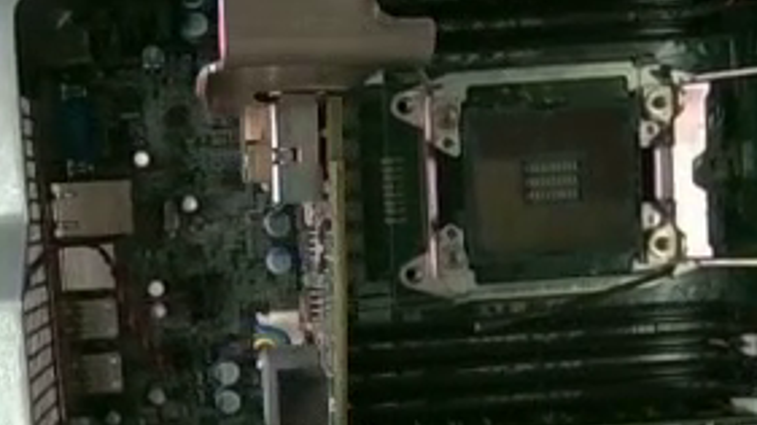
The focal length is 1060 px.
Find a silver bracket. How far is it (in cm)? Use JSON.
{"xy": [303, 28], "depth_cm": 12.9}
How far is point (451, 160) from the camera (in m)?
0.35
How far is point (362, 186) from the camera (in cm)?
35.3
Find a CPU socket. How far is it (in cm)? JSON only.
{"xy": [542, 151], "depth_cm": 35.0}
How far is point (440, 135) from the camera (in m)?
0.35
